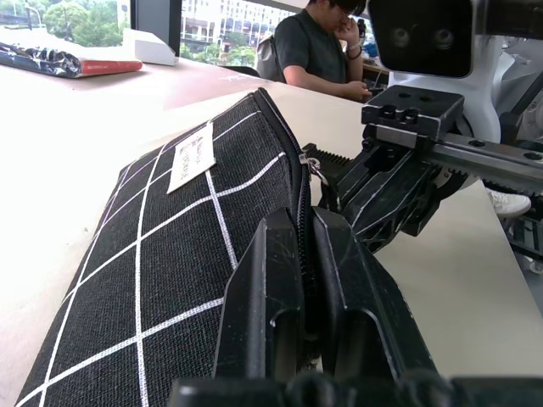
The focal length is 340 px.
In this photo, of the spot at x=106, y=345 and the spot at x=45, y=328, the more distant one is the spot at x=45, y=328.
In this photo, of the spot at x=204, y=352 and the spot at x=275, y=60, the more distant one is the spot at x=275, y=60.
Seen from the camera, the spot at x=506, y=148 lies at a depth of 4.9 in.
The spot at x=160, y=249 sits 4.9 in from the camera.
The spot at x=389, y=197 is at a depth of 4.9 in.
